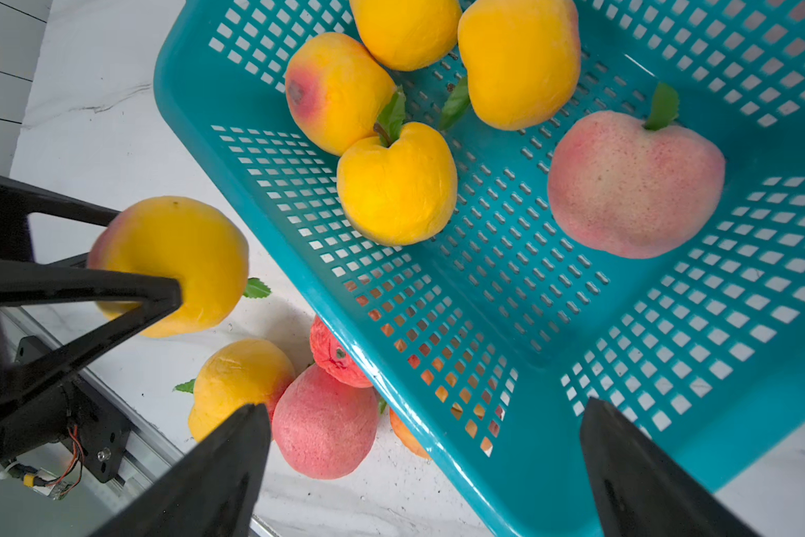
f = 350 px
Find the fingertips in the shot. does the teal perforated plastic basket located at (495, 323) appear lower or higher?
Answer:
higher
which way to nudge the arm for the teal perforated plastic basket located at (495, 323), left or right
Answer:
right
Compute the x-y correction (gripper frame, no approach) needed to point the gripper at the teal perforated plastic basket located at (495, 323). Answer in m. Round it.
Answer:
right 0.05 metres / down 0.09 metres
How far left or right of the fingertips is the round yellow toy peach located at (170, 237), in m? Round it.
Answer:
left 0.13 metres
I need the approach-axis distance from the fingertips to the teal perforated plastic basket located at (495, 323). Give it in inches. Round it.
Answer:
about 5 inches
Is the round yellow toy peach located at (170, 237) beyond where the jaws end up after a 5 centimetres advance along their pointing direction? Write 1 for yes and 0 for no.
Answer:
1
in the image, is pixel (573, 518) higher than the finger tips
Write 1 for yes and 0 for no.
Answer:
0
